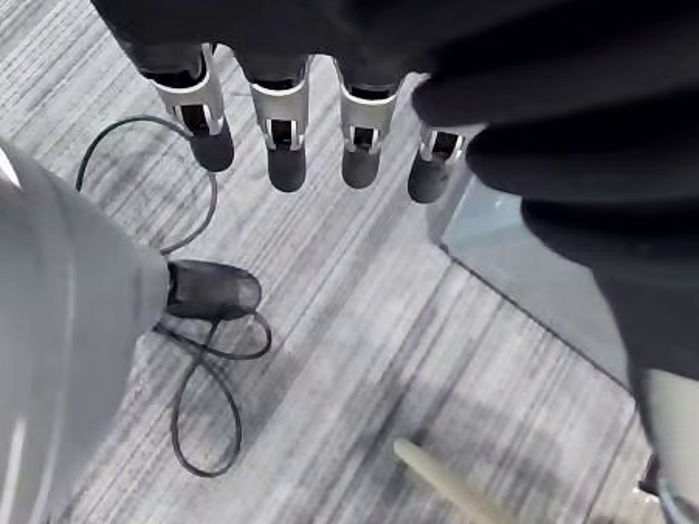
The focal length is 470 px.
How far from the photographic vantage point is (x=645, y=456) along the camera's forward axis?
76.3 cm

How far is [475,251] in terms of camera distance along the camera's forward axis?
693 mm

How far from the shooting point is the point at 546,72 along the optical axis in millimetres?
57

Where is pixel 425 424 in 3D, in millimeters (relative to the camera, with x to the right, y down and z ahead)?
(107, 226, 664)

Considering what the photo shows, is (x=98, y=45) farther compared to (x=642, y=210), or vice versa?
(x=98, y=45)

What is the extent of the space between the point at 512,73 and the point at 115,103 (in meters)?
0.660

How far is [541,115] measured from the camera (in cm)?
6.4

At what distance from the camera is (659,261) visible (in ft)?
0.226

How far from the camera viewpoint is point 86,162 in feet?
1.965

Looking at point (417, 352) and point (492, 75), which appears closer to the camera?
point (492, 75)

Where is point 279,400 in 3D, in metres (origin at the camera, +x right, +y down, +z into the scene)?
(-0.089, 0.178, 0.624)

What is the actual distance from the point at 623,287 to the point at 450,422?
626mm

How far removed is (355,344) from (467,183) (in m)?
0.289

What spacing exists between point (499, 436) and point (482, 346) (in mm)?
133

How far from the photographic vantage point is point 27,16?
0.601 metres

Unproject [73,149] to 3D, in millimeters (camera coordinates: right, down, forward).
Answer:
(-340, -140, 598)

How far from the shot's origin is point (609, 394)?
74.5 centimetres

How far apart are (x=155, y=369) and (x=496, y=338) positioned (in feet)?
1.523

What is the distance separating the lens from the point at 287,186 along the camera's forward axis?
0.644 ft

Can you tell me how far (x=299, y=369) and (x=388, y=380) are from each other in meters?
0.123

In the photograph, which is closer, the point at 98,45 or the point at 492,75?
the point at 492,75

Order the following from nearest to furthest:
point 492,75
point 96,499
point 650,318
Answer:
point 492,75
point 650,318
point 96,499

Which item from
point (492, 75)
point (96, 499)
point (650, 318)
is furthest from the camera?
point (96, 499)
